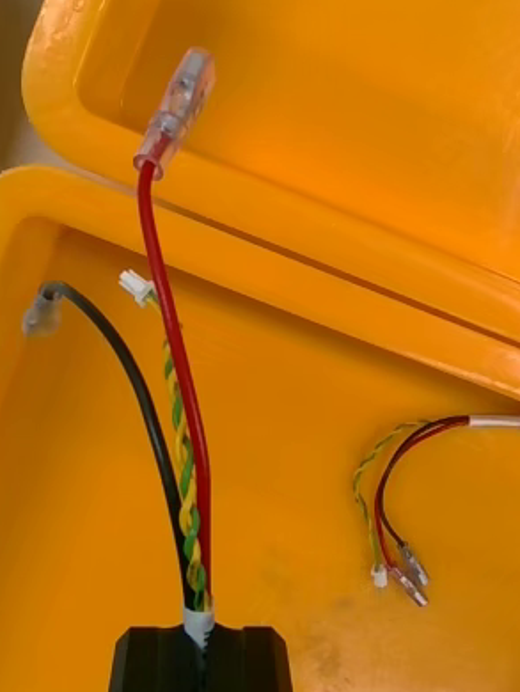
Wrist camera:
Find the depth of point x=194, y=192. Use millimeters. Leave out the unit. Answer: 200
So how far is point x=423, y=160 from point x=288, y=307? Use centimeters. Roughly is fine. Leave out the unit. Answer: 10
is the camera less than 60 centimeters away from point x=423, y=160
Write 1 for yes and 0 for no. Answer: 1
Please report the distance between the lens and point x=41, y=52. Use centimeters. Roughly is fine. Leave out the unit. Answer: 19
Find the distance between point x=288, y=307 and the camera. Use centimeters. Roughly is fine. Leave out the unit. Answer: 21
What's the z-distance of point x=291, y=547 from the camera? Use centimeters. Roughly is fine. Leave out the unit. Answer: 30
